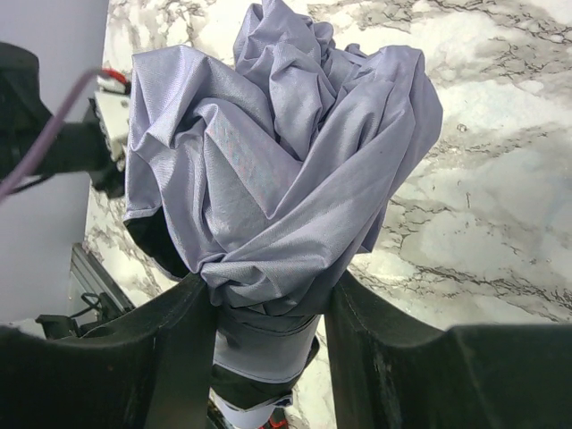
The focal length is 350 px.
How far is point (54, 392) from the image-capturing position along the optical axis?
0.046m

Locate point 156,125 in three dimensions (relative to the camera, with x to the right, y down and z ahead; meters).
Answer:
(-0.039, -0.027, 0.102)

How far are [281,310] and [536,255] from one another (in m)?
0.197

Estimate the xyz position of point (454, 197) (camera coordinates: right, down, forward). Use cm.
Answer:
(12.2, -1.4, 25.7)

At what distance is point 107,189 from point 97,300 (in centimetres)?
37.7

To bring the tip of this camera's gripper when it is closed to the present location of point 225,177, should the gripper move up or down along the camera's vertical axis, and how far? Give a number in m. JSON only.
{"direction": "up", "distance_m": 0.031}

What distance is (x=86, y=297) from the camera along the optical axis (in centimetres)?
70.7

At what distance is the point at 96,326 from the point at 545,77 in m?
0.787

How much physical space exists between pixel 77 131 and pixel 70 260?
0.590 m

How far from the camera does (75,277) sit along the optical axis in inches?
32.77

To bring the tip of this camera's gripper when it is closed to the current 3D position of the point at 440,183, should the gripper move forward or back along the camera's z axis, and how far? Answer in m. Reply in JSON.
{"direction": "forward", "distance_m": 0.115}

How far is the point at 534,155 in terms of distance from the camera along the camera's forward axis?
0.224 metres

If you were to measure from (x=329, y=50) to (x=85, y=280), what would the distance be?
33.31 inches

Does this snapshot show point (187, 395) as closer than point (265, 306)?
Yes

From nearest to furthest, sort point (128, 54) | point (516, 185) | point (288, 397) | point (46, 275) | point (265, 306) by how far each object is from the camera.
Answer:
1. point (265, 306)
2. point (288, 397)
3. point (516, 185)
4. point (128, 54)
5. point (46, 275)

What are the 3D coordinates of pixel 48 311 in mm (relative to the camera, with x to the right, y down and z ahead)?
(-585, 232, 846)

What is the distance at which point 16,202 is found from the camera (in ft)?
2.333

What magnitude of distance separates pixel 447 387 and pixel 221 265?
3.12 inches

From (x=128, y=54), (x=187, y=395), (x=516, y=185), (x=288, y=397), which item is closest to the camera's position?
(x=187, y=395)

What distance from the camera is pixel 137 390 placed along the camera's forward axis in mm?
63

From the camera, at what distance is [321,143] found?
98 millimetres

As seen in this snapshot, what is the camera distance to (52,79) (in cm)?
67.3

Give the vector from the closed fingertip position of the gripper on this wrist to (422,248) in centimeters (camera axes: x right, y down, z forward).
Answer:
(11.1, 0.5, 12.6)

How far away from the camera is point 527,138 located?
0.740ft

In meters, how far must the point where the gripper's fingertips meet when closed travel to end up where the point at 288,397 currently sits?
0.060

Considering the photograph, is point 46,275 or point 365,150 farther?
point 46,275
